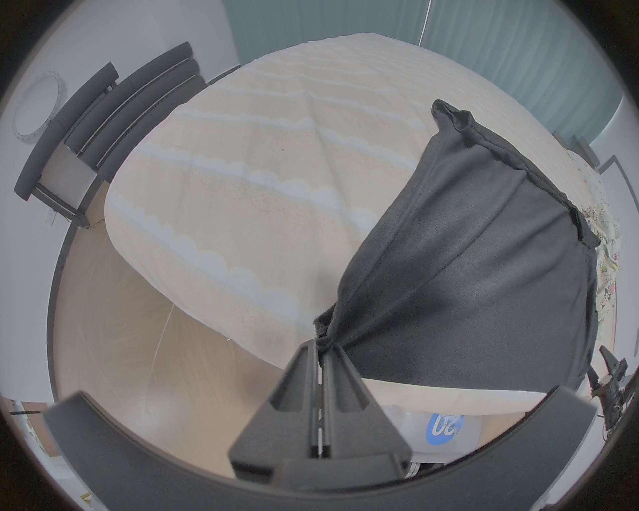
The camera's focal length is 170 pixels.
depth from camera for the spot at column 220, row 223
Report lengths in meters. 0.116
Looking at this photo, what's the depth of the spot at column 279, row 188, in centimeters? 12.4
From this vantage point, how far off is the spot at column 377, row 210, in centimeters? 11.7
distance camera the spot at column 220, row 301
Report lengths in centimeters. 10.7
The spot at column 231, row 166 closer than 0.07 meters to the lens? No.
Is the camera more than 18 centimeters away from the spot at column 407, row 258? No.
